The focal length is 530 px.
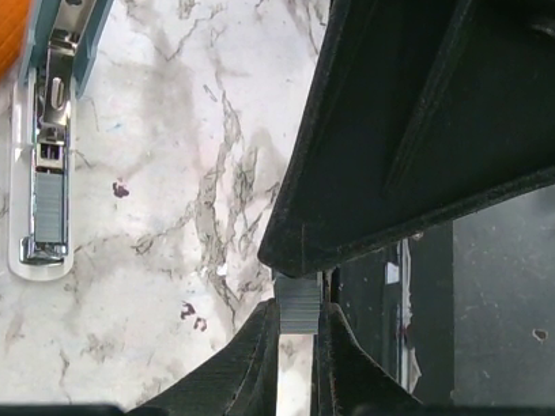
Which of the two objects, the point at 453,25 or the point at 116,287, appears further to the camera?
the point at 116,287

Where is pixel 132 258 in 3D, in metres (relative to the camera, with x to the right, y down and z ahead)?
(-0.081, 0.029, 0.307)

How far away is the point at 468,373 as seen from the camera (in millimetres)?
438

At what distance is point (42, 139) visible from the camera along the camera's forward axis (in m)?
0.266

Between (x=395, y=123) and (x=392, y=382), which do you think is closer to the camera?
(x=392, y=382)

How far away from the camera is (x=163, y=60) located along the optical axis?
34.0cm

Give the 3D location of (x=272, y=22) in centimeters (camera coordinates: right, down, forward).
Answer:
(-0.3, -13.1, 39.1)

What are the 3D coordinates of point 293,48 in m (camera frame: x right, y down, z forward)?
(0.012, -0.116, 0.397)

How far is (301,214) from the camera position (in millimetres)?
127

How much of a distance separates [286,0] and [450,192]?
0.326 m

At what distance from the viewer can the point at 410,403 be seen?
7.4cm

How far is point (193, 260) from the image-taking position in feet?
1.070

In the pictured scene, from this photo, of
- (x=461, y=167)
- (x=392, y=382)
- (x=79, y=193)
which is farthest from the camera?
(x=79, y=193)

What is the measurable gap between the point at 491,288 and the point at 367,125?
40.8cm

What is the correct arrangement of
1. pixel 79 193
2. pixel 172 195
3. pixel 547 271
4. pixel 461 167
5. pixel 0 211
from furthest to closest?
pixel 547 271, pixel 172 195, pixel 79 193, pixel 0 211, pixel 461 167

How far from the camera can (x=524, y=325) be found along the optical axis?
1.612ft

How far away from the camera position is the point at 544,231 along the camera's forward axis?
535mm

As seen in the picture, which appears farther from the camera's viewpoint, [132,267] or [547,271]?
[547,271]

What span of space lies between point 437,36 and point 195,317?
249mm

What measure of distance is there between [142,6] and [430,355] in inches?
12.80

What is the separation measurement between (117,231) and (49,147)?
6.0 centimetres

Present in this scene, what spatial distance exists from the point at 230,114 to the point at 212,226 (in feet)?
0.249

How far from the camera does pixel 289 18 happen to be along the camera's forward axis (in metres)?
0.399
